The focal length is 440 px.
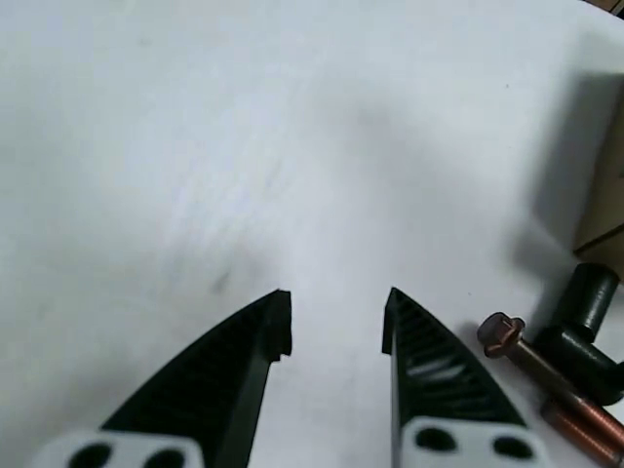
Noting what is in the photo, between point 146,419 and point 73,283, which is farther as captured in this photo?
point 73,283

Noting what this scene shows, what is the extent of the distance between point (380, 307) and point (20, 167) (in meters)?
0.17

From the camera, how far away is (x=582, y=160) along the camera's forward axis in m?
0.24

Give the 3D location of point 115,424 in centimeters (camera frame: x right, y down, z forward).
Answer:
(-3.6, 3.5, 8.0)

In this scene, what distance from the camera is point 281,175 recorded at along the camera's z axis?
20.8 cm

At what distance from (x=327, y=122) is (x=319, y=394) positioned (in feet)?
0.43

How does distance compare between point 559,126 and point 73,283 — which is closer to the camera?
point 73,283

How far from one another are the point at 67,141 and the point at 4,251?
5.5 cm

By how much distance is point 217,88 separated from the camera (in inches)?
8.80

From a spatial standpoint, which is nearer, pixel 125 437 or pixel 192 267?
pixel 125 437

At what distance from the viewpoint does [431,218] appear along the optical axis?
0.21 meters

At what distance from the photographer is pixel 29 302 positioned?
16.6 cm

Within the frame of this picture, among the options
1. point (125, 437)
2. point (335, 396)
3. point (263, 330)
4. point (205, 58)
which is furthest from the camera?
point (205, 58)

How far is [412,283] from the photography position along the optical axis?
7.69 inches

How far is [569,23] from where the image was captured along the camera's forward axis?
29.4cm

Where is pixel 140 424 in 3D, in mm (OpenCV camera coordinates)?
(-31, 35, 81)

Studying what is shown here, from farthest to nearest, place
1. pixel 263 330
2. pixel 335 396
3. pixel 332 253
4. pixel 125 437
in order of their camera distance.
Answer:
pixel 332 253
pixel 335 396
pixel 263 330
pixel 125 437

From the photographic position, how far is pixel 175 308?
17.4 cm

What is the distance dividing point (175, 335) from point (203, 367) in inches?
3.07

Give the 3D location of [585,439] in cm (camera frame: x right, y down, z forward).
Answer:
(10.4, 7.9, 16.8)

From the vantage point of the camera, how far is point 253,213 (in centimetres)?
19.7

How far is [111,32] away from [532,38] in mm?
250

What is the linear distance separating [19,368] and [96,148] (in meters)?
0.10
